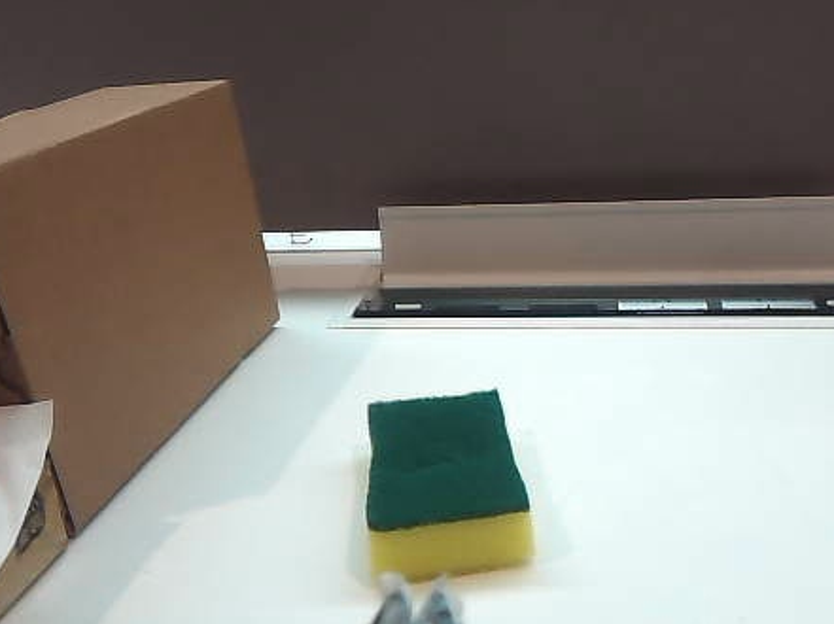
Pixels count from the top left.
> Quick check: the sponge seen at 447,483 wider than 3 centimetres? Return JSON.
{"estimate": true}
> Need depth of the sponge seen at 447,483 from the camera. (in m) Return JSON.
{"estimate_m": 0.382}
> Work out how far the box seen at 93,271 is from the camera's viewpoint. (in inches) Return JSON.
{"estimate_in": 16.5}
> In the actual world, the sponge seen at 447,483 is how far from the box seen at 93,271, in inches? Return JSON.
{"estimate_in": 7.9}
